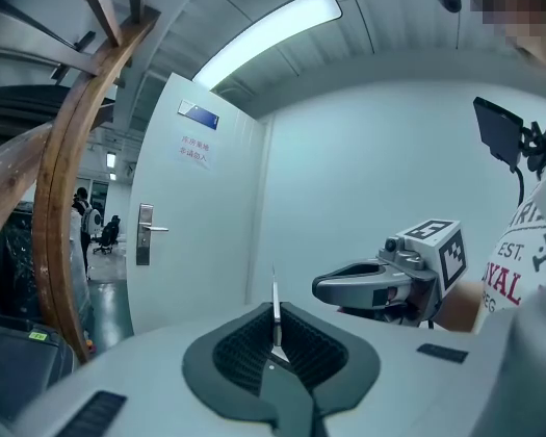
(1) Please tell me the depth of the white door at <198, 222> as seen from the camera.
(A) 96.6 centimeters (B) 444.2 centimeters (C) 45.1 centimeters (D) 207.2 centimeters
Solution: A
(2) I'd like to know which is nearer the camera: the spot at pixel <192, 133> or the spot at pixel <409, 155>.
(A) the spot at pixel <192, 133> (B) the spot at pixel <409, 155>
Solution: B
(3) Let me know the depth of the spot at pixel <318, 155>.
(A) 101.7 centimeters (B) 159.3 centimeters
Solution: A
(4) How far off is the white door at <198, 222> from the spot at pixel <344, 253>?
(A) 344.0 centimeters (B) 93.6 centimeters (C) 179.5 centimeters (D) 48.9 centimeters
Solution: B
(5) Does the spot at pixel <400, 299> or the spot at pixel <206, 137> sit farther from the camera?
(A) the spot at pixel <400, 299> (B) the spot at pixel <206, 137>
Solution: B
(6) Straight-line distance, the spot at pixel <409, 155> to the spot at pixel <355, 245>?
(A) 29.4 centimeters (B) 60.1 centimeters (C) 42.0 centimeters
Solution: B
